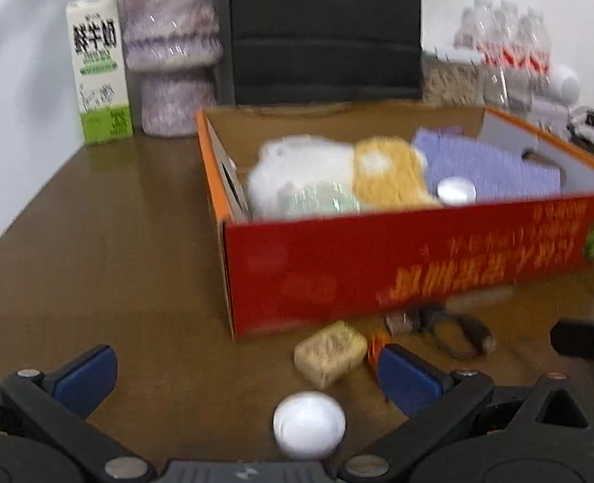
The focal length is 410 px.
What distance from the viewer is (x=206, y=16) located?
1.533 ft

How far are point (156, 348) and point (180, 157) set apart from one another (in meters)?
0.30

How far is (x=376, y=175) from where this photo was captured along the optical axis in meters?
0.25

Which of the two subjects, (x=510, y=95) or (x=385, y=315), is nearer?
(x=385, y=315)

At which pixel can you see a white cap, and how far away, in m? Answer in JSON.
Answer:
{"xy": [309, 424], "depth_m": 0.159}

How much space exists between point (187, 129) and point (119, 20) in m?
0.19

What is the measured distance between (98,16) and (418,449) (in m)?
0.58

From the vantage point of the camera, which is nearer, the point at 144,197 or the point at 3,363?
the point at 3,363

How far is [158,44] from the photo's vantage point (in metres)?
0.46

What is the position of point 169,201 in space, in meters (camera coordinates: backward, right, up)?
(-0.366, -0.117, 0.038)

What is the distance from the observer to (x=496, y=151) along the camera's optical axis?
13.49 inches

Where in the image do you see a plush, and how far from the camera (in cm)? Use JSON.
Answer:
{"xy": [328, 172], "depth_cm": 25.5}

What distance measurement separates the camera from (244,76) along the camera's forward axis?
0.51 meters

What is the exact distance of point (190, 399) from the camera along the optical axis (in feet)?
0.60

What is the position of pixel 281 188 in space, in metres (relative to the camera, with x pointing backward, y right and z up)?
(-0.248, -0.009, 0.032)

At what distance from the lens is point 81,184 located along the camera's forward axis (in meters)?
0.40

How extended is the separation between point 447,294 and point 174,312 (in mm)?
165

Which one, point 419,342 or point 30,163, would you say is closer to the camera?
point 419,342

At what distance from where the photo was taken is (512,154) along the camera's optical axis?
15.80 inches
